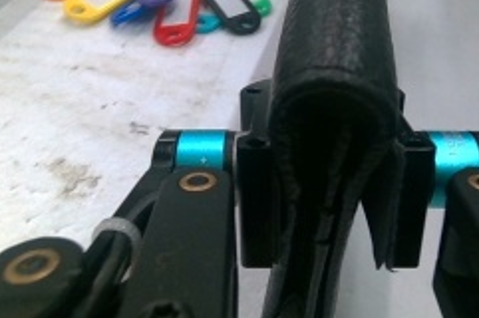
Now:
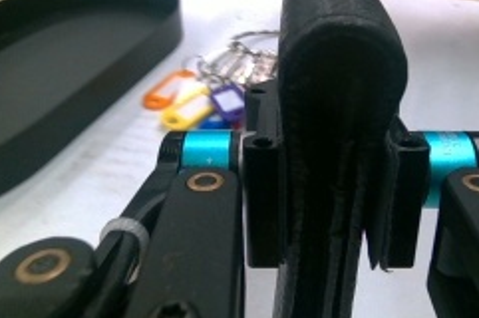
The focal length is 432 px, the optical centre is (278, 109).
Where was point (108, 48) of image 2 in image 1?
out of view
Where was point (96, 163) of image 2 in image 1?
out of view
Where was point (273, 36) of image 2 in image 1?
out of view
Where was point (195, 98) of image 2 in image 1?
out of view
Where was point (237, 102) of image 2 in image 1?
out of view
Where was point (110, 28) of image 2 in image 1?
out of view
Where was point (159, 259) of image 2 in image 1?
on the gripper
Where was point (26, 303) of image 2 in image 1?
on the gripper
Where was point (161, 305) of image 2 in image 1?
on the gripper
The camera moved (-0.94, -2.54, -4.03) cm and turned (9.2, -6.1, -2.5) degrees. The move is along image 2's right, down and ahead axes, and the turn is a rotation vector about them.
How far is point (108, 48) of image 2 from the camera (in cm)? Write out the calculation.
In image 1: out of view, so can't triangulate
Depth ≈ 36.0 cm
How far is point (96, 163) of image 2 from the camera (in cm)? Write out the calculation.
In image 1: out of view, so can't triangulate
Depth ≈ 24.8 cm
